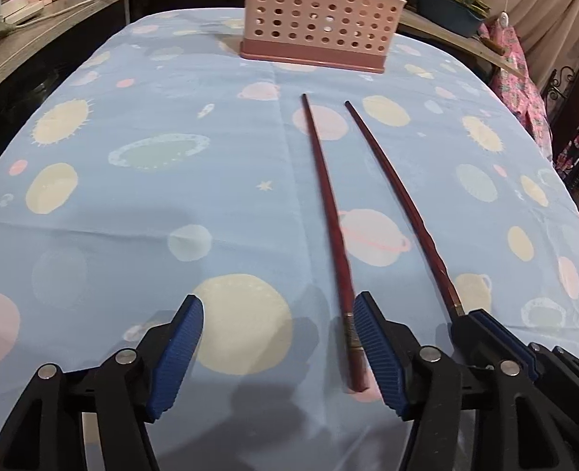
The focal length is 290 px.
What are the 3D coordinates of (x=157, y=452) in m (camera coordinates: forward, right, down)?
(0.092, -0.056, 0.096)

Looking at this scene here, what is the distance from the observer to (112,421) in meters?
0.049

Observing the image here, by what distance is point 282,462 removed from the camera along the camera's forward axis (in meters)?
0.100

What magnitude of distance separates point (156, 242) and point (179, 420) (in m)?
0.094

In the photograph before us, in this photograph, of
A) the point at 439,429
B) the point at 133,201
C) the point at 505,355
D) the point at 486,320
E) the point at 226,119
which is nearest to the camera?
the point at 439,429

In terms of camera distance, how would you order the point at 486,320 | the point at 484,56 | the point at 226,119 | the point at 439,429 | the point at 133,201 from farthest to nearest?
1. the point at 484,56
2. the point at 226,119
3. the point at 133,201
4. the point at 486,320
5. the point at 439,429

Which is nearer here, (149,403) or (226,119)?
(149,403)

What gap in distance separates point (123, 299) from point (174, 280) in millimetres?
29

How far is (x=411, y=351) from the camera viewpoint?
3.18 inches

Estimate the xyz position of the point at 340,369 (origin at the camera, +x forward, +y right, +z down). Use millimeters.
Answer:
(128, 25, 64)

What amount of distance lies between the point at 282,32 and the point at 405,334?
0.314m

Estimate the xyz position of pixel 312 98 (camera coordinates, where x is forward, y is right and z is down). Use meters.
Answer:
(0.250, 0.022, -0.126)

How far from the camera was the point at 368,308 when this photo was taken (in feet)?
0.347

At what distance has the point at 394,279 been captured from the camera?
160 mm

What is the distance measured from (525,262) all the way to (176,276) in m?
0.257

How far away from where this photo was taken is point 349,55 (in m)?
0.297

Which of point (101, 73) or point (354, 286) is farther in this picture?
point (101, 73)

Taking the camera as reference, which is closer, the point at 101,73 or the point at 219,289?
the point at 219,289

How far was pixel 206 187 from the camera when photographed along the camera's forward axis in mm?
175

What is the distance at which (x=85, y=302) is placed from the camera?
0.403ft

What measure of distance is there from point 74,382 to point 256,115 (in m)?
0.219

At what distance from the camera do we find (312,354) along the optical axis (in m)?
0.131
